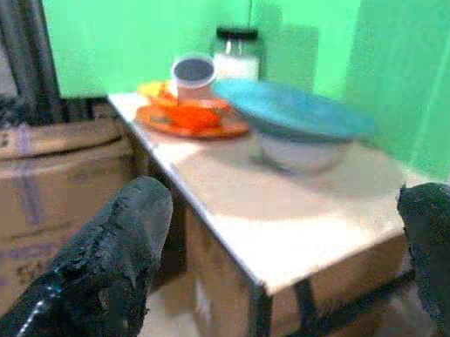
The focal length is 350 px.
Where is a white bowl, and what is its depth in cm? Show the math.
Location: (302, 157)
Edge pixels: (261, 150), (341, 160)
Size in the image = √((341 - 261)² + (160 - 150)²) = 81 px
Actual size ≈ 10.6 cm
Depth = focal length · actual size / size in the image = 350 · 10.6 / 81 = 45.8 cm
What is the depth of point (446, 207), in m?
0.080
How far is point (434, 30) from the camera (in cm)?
46.4
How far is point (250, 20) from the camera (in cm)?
83.8
